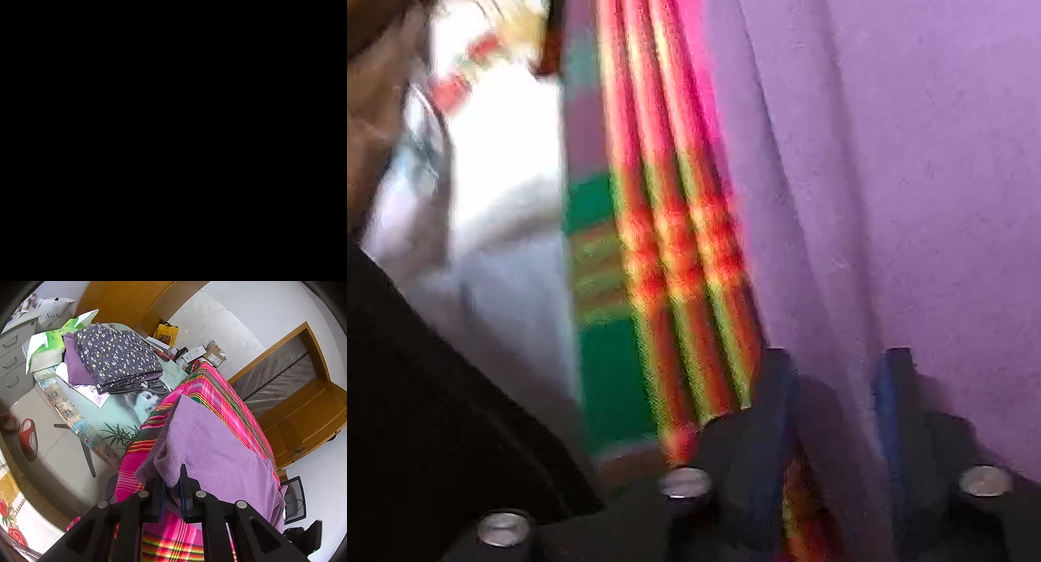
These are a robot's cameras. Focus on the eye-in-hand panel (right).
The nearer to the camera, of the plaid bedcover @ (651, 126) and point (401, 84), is the plaid bedcover @ (651, 126).
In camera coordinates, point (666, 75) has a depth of twenty centimetres.
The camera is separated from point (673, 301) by sixteen centimetres.
